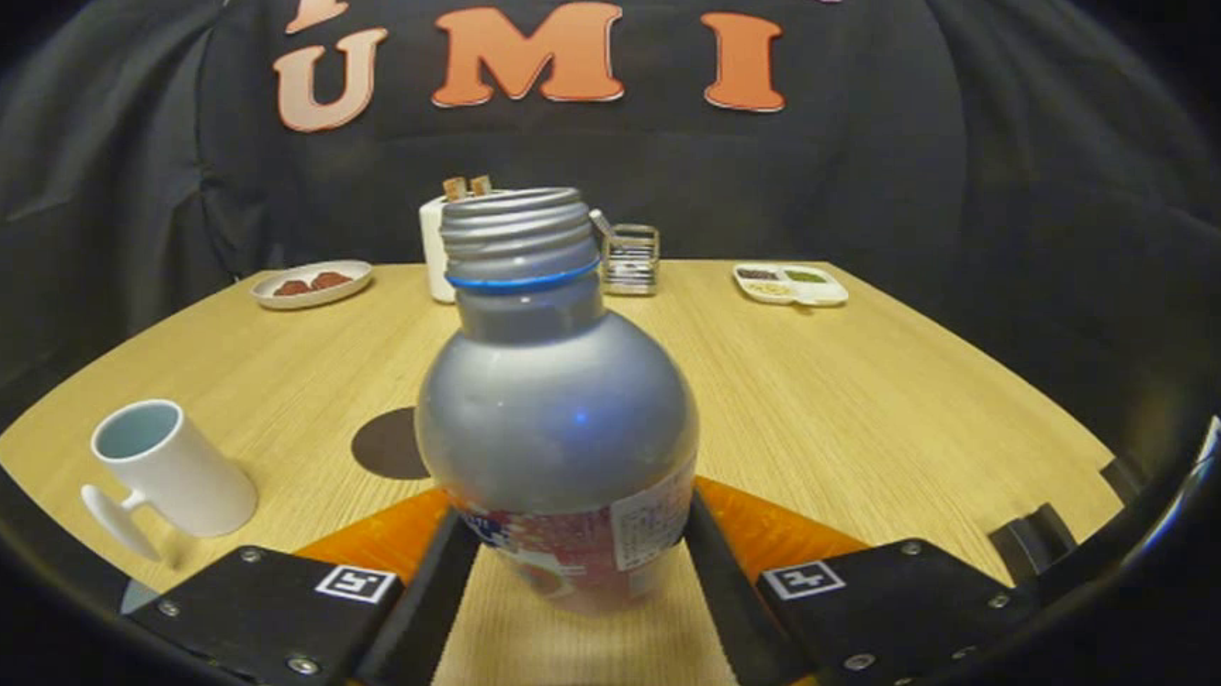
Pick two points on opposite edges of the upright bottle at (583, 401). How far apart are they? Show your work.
Physical size: about 6.5 cm
Edges: (423, 380), (696, 417)
Apparent size = sqrt((696 - 423)^2 + (417 - 380)^2) = 275 px
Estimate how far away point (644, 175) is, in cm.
82.9
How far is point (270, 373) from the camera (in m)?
0.420
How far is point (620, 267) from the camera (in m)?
0.664
